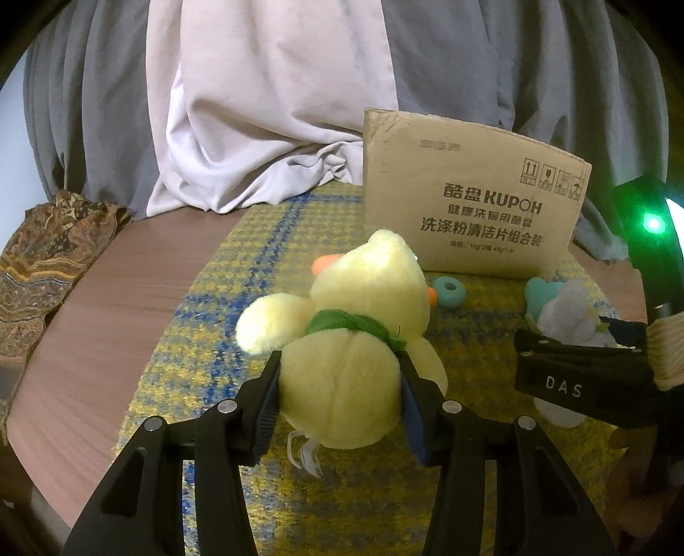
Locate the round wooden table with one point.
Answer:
(98, 324)

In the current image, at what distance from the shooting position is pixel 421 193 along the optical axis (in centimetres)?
20.4

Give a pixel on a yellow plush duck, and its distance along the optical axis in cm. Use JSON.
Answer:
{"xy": [351, 342], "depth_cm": 10.4}

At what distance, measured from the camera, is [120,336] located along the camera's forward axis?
7.94 inches

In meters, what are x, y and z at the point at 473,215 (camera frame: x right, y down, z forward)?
(0.121, -0.067, 0.209)

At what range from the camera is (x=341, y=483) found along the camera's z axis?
0.117 m

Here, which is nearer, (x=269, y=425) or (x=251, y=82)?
(x=269, y=425)

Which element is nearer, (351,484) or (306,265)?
(351,484)

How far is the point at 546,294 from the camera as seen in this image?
19.7 centimetres

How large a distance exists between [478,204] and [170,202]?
542 mm

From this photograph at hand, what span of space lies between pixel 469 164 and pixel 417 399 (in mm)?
189

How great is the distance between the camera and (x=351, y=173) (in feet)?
1.562

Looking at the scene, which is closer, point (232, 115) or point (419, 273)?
point (419, 273)

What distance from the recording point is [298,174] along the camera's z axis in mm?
423

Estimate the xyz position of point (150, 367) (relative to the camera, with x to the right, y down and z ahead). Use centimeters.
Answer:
(-15.8, 6.4, 17.2)

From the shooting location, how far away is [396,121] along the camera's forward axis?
168 mm

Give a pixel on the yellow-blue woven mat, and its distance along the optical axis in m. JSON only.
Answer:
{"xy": [222, 342], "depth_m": 0.196}

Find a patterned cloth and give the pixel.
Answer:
(43, 265)

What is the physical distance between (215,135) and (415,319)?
41.2 centimetres

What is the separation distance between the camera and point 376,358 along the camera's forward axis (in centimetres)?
9.9

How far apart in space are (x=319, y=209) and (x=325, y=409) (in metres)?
0.340
